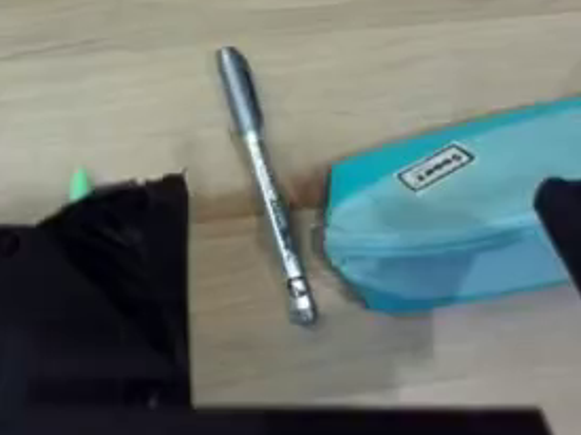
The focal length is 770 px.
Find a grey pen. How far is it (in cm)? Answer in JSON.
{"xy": [235, 77], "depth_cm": 38.2}
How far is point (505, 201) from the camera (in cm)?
33.2
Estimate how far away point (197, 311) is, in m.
0.371
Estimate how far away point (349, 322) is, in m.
0.379
